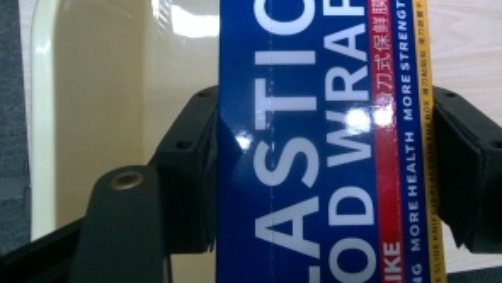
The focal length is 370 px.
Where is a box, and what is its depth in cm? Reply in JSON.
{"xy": [329, 224], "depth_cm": 8.2}
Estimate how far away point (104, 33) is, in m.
0.229
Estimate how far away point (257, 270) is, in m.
0.080
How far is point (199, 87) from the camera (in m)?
0.326
